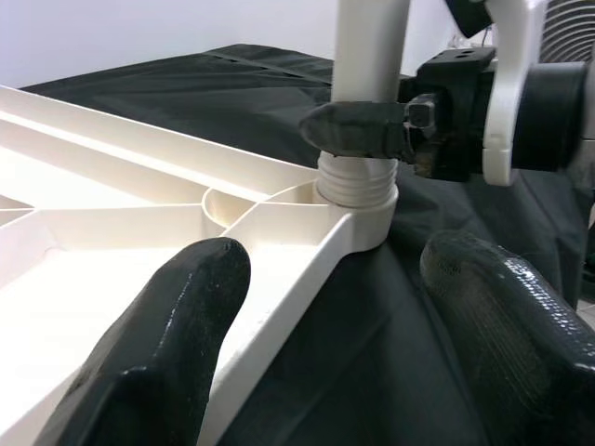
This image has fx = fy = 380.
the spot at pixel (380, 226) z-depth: 8.7 in
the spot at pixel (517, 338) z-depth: 2.4 in
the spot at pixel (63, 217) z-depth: 8.0 in
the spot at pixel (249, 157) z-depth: 9.2 in
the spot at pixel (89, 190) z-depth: 10.4 in
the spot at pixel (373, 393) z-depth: 6.0 in
